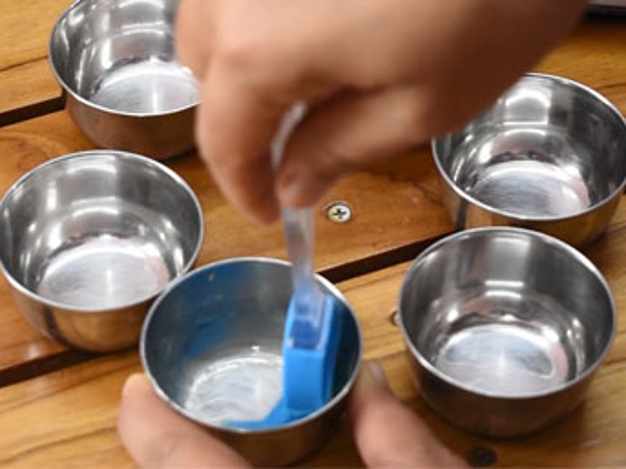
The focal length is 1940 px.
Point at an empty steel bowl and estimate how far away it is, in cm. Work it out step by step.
Pixel: (504, 327)
Endpoints: (398, 305), (608, 349)
Span in pixels = √((608 − 398)² + (349 − 305)²) = 215 px
True span ≈ 6.6 cm
Distance = focal length × true span ÷ span in pixels = 1940 × 6.6 ÷ 215 = 59.6 cm
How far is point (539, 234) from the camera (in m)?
0.59
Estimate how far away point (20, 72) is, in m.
0.68
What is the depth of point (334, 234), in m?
0.62
